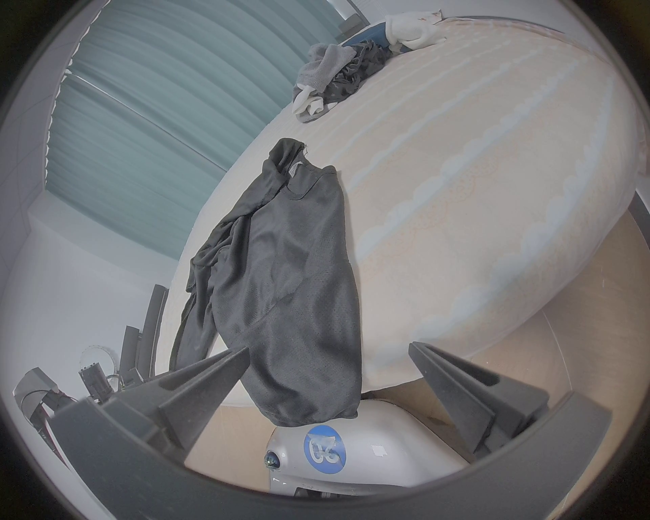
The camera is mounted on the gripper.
### the depth at the spot at pixel <384, 203>? I need it in millimetres.
Somewhere near 138 mm.

### Depth to the spot at pixel <482, 239>, please. I need it in millimetres.
Depth: 82 mm.

### How far from the spot at pixel <368, 160> is the spot at pixel <356, 332>? I need it in millimetres.
The distance is about 170 mm.

### Check whether the spot at pixel <356, 332> lies at a greater depth than the spot at pixel <368, 160>. Answer yes or no.
No.

### Estimate depth: the spot at pixel <260, 318>. I need it in millimetres.
Close to 171 mm.

